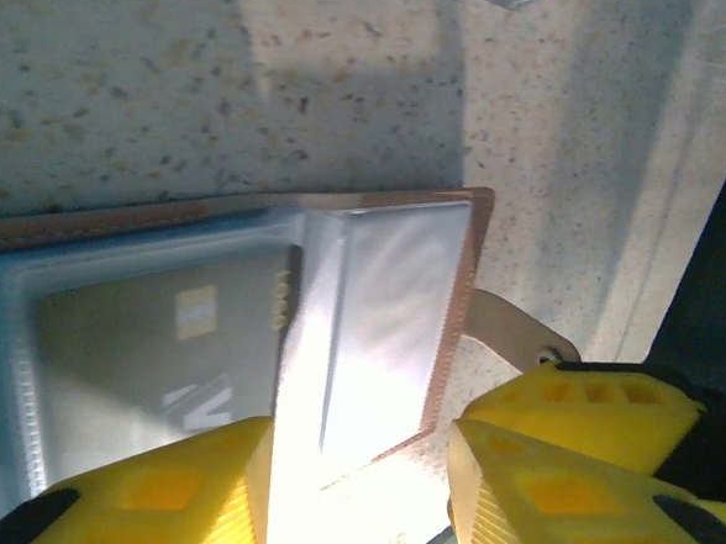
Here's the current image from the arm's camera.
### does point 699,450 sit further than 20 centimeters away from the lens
No

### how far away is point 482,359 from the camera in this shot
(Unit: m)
0.239

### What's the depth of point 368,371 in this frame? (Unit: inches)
5.7

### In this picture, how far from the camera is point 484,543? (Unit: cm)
7.0

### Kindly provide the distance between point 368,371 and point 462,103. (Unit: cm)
8.9

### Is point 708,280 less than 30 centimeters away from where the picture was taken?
No

